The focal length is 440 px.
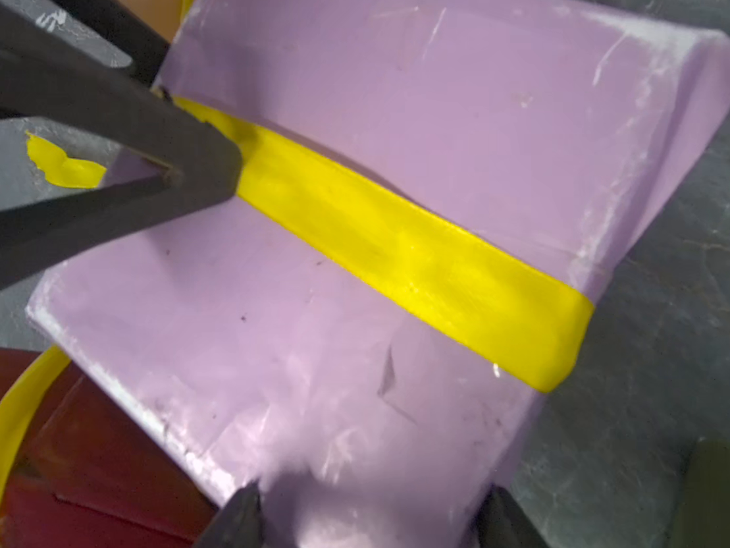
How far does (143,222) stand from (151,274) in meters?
0.018

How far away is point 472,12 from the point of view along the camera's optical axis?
105 mm

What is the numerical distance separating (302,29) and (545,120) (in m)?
0.068

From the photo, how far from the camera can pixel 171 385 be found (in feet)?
0.360

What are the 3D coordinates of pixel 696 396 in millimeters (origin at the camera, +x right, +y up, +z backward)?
(104, -35, -139)

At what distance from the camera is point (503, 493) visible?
0.293ft

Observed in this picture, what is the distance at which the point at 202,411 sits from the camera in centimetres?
10.5

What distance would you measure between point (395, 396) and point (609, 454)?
0.306 ft

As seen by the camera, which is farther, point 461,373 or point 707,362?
point 707,362

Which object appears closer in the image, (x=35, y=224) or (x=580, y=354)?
(x=35, y=224)

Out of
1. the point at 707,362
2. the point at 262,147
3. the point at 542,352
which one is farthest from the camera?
the point at 707,362

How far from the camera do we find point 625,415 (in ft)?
0.473

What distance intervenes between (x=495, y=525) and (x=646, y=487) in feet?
0.279

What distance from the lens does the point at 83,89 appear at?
77mm

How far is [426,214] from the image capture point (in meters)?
0.097

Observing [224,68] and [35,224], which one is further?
[224,68]

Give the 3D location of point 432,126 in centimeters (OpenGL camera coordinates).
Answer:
(1.6, 3.2, -10.2)

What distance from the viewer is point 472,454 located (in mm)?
88

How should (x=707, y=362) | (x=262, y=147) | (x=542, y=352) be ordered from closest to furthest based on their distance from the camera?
1. (x=542, y=352)
2. (x=262, y=147)
3. (x=707, y=362)

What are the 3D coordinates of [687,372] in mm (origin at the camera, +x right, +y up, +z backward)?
(102, -29, -141)

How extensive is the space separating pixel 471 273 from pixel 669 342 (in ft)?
0.309

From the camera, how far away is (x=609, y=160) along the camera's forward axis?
0.292 feet

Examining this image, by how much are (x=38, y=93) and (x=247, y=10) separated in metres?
0.070
